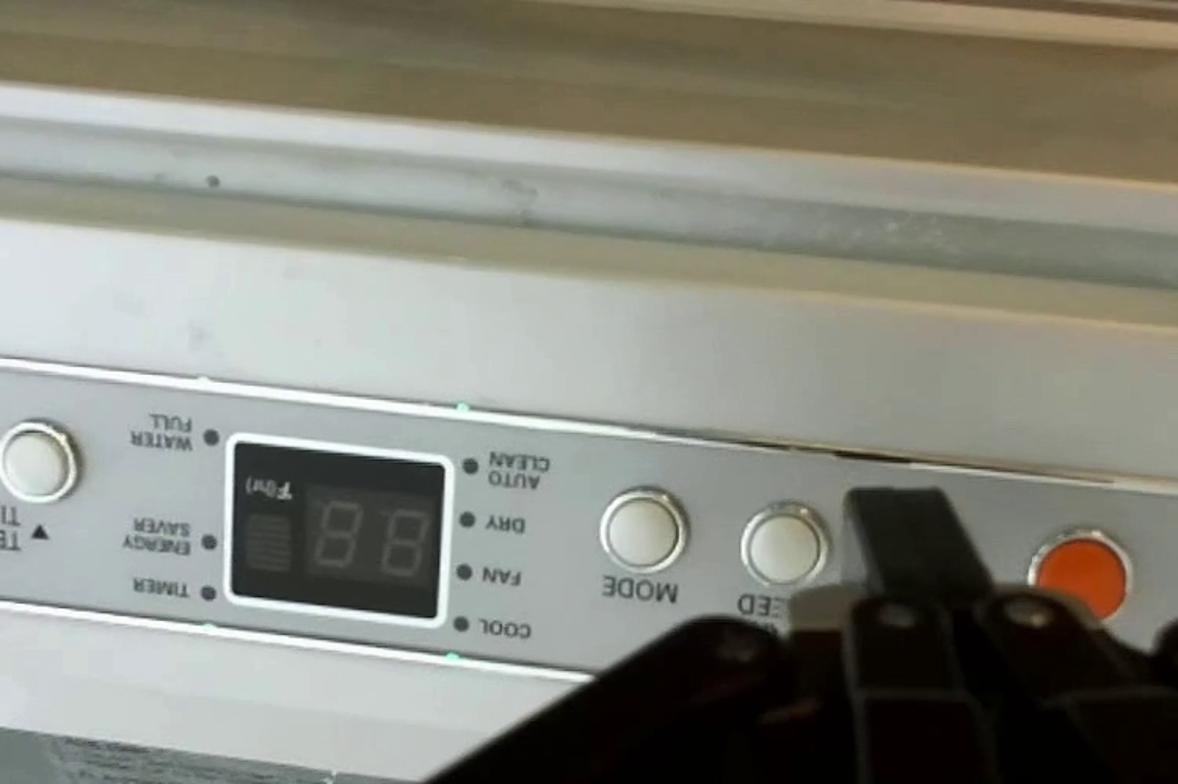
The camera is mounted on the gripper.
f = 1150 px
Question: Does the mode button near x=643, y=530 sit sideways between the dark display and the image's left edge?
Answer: no

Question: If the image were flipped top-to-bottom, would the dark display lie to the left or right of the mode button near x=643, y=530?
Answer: left

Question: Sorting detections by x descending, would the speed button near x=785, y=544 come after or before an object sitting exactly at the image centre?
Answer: before

